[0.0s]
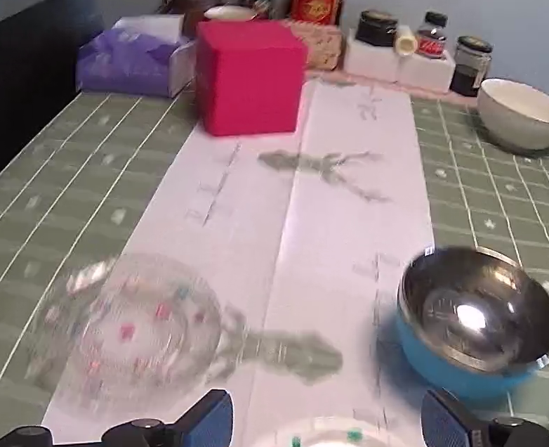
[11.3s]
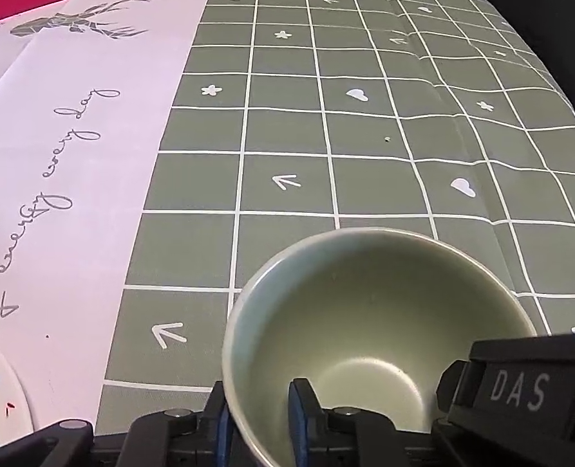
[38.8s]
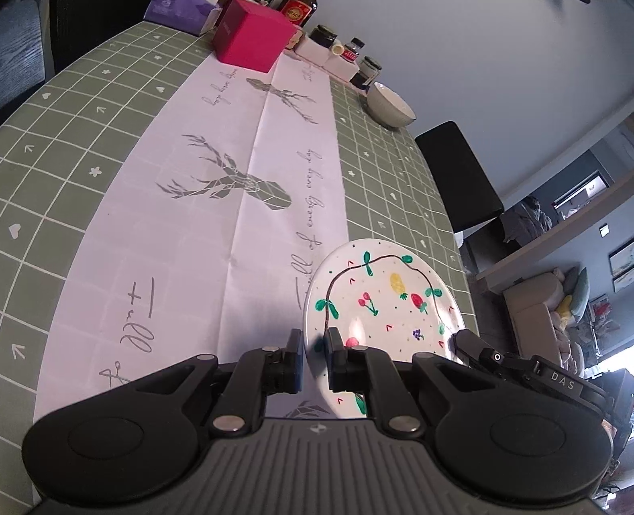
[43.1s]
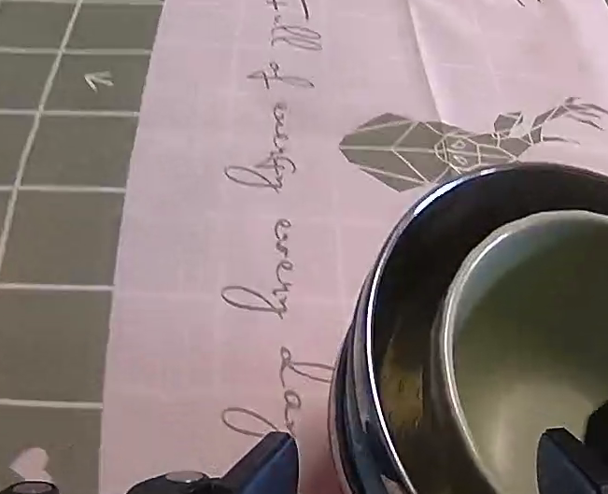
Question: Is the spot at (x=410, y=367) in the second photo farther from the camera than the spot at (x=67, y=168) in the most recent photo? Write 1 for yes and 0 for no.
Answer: 0

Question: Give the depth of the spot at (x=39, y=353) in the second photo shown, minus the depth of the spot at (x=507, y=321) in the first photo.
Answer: -0.199 metres

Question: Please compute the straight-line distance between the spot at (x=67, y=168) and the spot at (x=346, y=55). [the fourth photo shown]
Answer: 0.156 metres

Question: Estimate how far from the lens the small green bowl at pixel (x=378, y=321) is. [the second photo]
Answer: 0.173 metres

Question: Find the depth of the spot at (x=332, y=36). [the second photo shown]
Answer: 0.384 metres

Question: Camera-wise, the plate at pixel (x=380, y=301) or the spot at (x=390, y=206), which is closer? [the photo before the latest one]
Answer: The plate at pixel (x=380, y=301)

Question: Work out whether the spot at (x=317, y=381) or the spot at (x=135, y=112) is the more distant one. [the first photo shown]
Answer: The spot at (x=135, y=112)

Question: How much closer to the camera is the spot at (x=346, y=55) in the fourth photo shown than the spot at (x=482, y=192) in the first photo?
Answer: 0.255 metres

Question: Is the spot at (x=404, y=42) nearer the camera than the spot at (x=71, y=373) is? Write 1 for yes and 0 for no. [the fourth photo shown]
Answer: 0

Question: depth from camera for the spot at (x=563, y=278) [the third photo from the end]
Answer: 0.224 metres

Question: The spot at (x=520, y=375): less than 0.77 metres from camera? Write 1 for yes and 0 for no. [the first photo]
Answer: 1

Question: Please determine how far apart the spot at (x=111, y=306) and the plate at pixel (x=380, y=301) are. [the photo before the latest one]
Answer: 0.207 metres

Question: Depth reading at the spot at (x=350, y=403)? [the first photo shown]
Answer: 0.358 metres

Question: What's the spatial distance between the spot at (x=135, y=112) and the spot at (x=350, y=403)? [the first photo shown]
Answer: 0.492 metres

